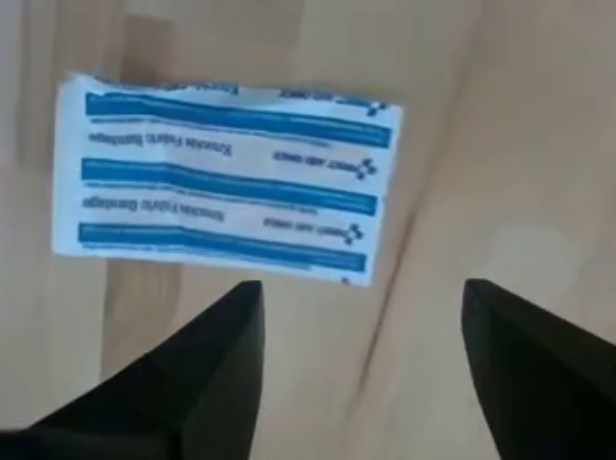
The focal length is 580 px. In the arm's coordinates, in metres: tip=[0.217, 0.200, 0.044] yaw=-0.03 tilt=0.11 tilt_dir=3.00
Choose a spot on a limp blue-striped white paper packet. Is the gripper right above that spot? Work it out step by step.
Limp blue-striped white paper packet: pixel (228, 175)
Spot straight below the gripper: (383, 218)
Gap right in the image ≈ -0.042 m
Gap up in the image ≈ 0.013 m
Image right, in the arm's axes = (cos(yaw), sin(yaw)) = (cos(-0.03), sin(-0.03)) = (1.000, -0.030)
Image up, in the arm's axes = (-sin(yaw), cos(yaw)) = (0.030, 1.000)
Move = gap right × image right + gap up × image up = -0.042 × (1.000, -0.030) + 0.013 × (0.030, 1.000) = (-0.042, 0.014) m
Target = tip + move = (0.217, 0.200) + (-0.042, 0.014) = (0.175, 0.214) m
Length of the move = √((-0.042)² + 0.014²) = 0.044 m
Lined up (within 0.02 m)? 0.044 ≥ 0.02, so no
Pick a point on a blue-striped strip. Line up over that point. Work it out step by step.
Blue-striped strip: pixel (106, 171)
Spot straight below the gripper: (383, 218)
Gap right in the image ≈ -0.075 m
Gap up in the image ≈ 0.013 m
Image right, in the arm's axes = (cos(yaw), sin(yaw)) = (cos(-0.03), sin(-0.03)) = (1.000, -0.030)
Image up, in the arm's axes = (-sin(yaw), cos(yaw)) = (0.030, 1.000)
Move = gap right × image right + gap up × image up = -0.075 × (1.000, -0.030) + 0.013 × (0.030, 1.000) = (-0.075, 0.015) m
Target = tip + move = (0.217, 0.200) + (-0.075, 0.015) = (0.142, 0.215) m
Length of the move = √((-0.075)² + 0.015²) = 0.076 m
Already lined up (within 0.02 m)? 0.076 ≥ 0.02, so no
